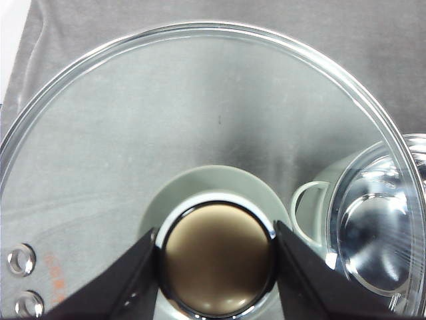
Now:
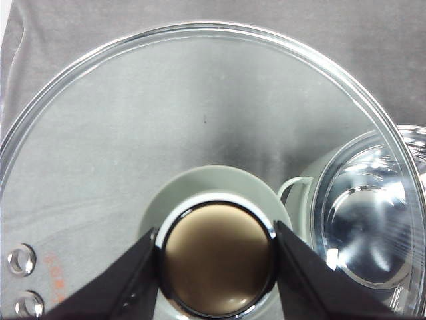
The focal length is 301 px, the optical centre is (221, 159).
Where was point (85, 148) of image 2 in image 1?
[100, 144]
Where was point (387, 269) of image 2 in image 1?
[397, 277]
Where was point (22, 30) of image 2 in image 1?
[41, 24]
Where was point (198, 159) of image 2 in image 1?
[211, 159]
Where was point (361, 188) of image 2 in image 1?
[375, 195]
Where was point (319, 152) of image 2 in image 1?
[332, 157]
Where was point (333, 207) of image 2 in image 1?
[347, 212]
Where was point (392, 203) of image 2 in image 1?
[404, 212]
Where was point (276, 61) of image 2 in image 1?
[292, 65]
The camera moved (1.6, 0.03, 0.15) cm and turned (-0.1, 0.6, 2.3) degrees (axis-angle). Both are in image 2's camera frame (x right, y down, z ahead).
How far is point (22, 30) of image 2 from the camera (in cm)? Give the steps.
Match in image 1: (41, 24)
Lens distortion: small
Corrected for the turn = (41, 24) rotated by (0.1, -0.6, -2.3) degrees = (31, 30)
Disparity in x = 31 - 22 = 9 px, too small to triangulate
Depth by eye ~ 54.4 cm
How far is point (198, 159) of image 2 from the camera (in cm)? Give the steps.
Match in image 1: (211, 159)
Lens distortion: small
Corrected for the turn = (211, 159) rotated by (0.1, -0.6, -2.3) degrees = (208, 159)
Disparity in x = 208 - 198 = 10 px
Pixels from centre = 208 - 221 = -13 px
Depth = (focal length * move right - pixels from centre * move ahead) / disparity = (301 * 1.6 - (-13) * 0.15) / 10 = (481.6 - (-1.95)) / 10 = 483.55 / 10 = 48.4 cm
